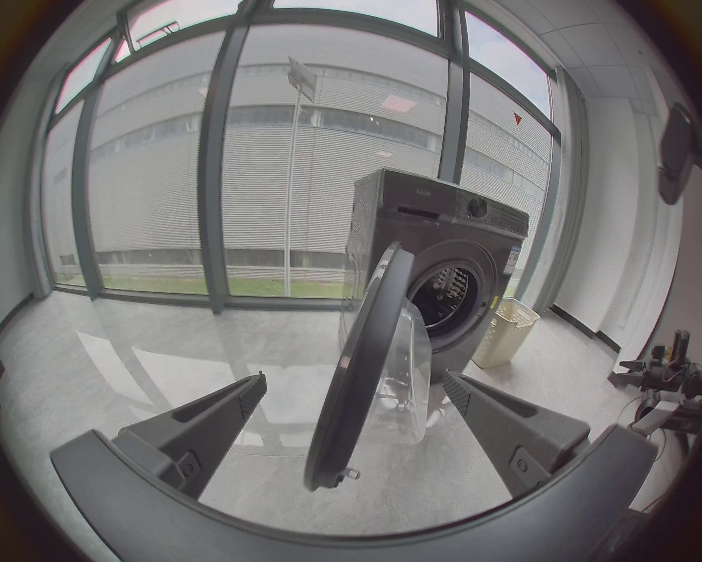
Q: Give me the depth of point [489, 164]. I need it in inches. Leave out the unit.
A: 42.6
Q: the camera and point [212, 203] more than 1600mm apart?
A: No
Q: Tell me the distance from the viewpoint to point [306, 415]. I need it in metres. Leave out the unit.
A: 0.623
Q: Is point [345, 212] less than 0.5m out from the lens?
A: No
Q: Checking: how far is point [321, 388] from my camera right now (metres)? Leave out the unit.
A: 0.751
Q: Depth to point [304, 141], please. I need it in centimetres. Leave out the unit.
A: 92.8
